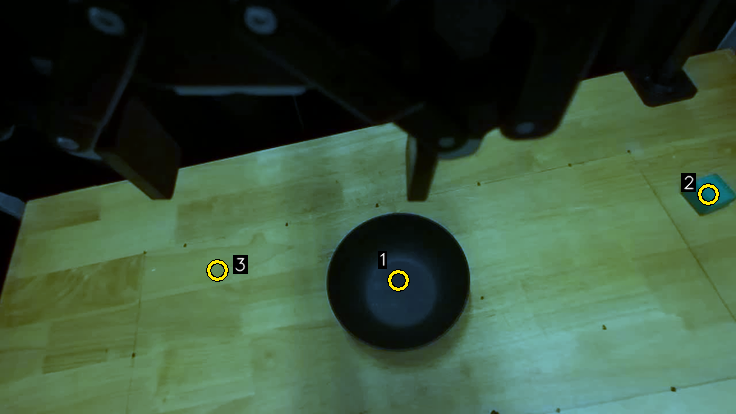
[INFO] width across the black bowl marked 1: 17 cm
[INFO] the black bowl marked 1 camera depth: 54 cm
